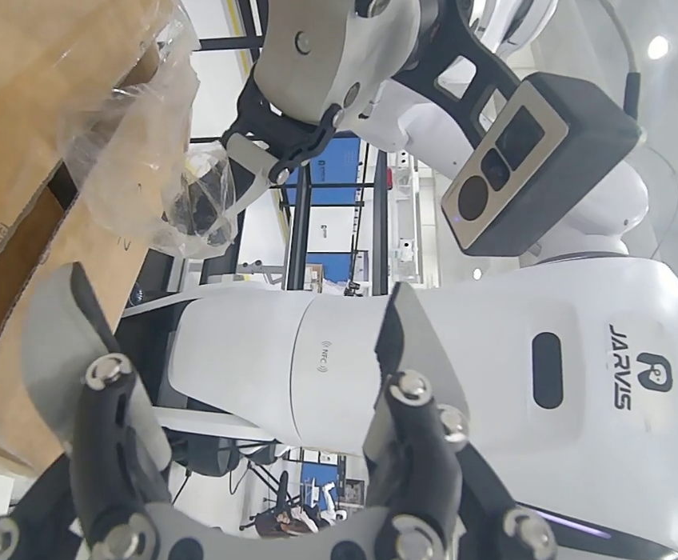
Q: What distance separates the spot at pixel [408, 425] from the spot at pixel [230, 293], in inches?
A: 20.0 inches
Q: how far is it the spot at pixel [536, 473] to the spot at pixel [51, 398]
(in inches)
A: 15.9 inches
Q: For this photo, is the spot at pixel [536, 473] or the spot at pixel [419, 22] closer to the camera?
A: the spot at pixel [419, 22]
